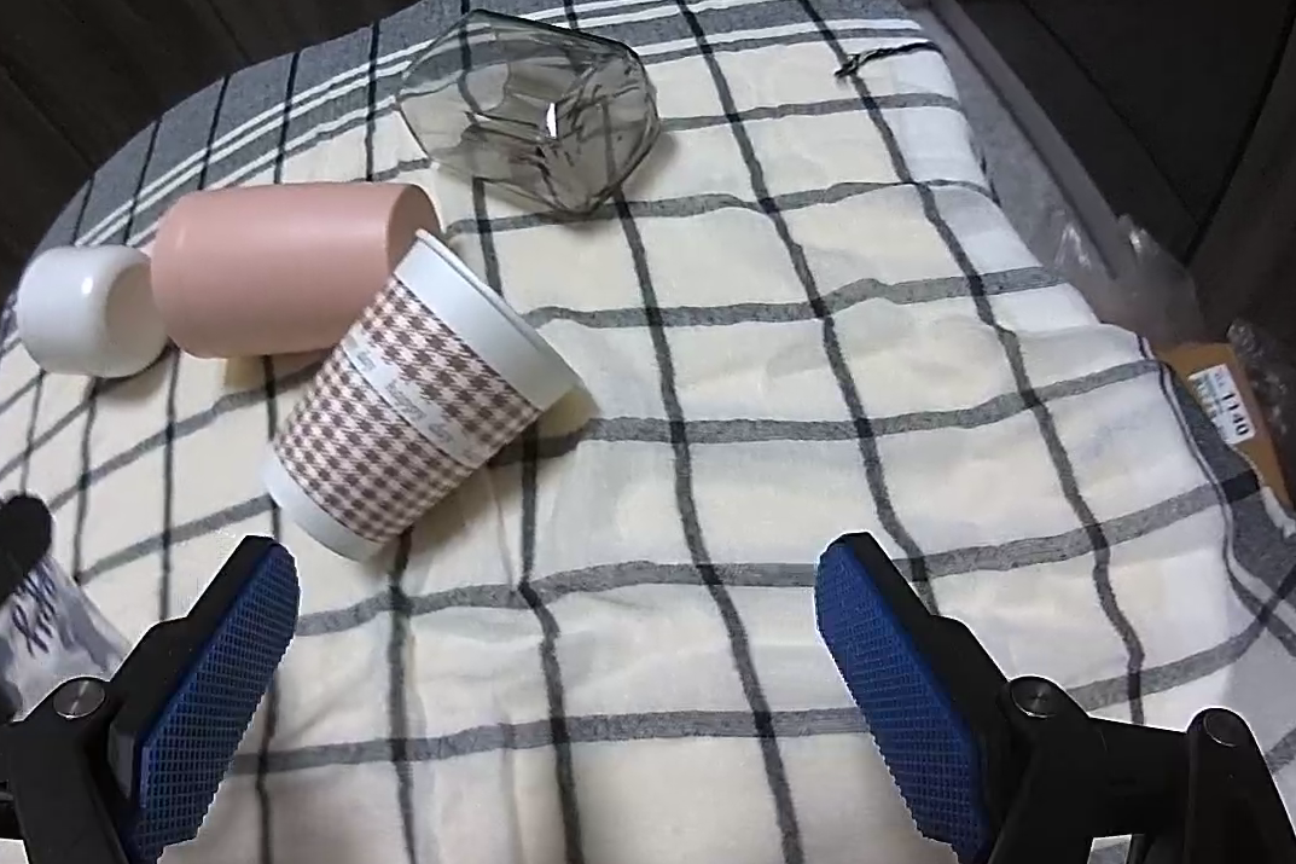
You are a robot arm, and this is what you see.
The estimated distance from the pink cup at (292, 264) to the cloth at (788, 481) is 18.5 cm.
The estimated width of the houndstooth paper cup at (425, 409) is 5.8 cm.
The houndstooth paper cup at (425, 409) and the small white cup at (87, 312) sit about 20.0 cm from each other.
